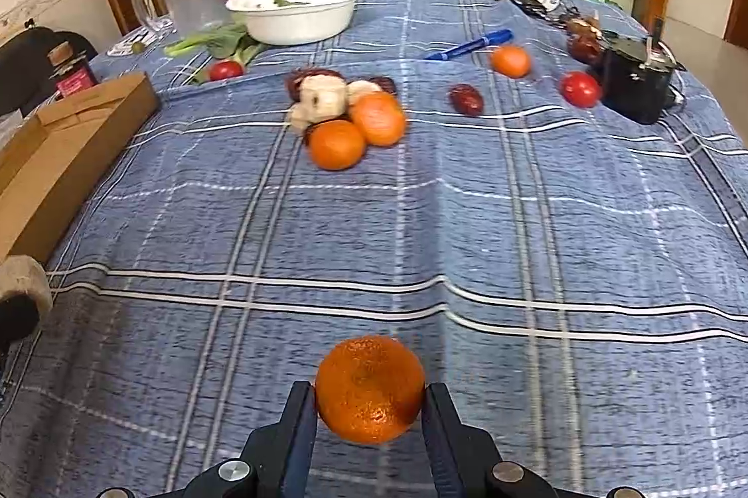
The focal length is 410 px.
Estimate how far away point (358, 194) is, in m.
0.229
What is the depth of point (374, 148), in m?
0.252
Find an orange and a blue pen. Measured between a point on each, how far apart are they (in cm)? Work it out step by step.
Orange: at (370, 381), depth ≈ 11.1 cm
Blue pen: at (498, 37), depth ≈ 34.1 cm
Gap in the image plane ≈ 30.9 cm
Depth gap = 34.1 - 11.1 = 23.0 cm
Straight-line distance = sqrt(gap in the image plane^2 + depth gap^2) = sqrt(30.9^2 + 23.0^2) = 38.5 cm
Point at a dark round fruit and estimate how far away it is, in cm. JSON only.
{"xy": [465, 97], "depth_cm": 25.7}
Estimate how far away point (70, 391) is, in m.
0.173
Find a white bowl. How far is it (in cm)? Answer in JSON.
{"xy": [325, 10], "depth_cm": 33.2}
